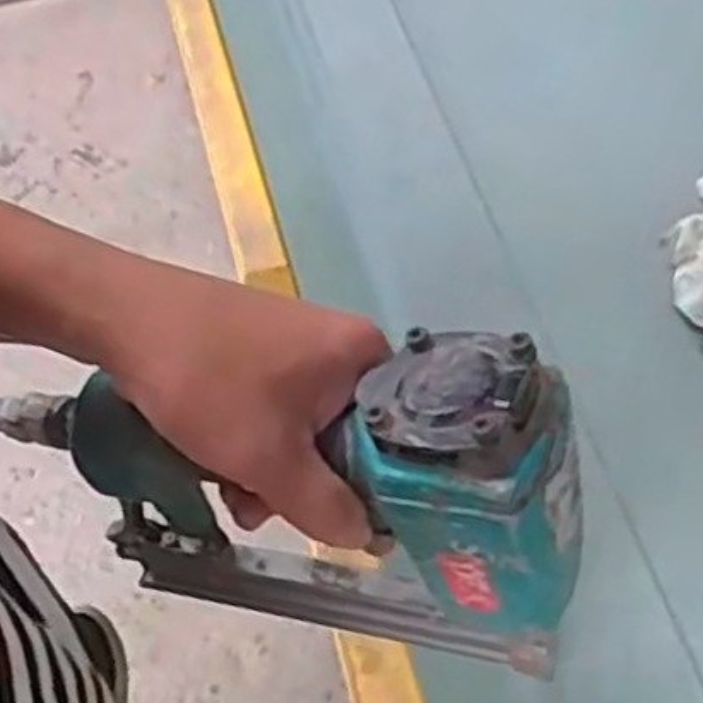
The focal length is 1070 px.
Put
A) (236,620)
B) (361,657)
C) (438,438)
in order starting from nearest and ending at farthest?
(438,438) → (361,657) → (236,620)

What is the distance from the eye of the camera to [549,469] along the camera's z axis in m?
0.33

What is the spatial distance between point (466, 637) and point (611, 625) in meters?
0.10

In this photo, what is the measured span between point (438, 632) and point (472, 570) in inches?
3.74

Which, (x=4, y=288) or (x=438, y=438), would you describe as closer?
(x=438, y=438)

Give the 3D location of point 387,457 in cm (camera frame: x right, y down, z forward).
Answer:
(1.1, 3.4, 33.9)

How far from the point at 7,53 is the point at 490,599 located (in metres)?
2.07

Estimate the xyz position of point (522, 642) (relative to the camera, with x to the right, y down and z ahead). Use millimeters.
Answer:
(67, 114, 418)

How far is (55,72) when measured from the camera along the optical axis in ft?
6.80

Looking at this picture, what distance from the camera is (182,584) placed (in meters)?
0.51

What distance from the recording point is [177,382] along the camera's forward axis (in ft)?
1.17

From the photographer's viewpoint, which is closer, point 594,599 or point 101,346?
point 101,346

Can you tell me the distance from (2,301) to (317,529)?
13.3 centimetres

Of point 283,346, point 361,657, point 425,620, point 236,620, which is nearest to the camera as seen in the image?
point 283,346

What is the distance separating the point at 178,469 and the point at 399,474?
4.43 inches

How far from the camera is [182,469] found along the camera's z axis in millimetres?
415

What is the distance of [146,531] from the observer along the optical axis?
49.6 cm

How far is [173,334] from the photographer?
35.1 centimetres

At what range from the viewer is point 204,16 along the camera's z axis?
43.28 inches

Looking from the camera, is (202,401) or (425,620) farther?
(425,620)

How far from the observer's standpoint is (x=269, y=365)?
356 mm

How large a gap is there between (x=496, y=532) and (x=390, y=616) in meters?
0.13

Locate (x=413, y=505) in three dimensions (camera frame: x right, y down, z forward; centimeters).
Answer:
(2.0, 4.9, 34.1)
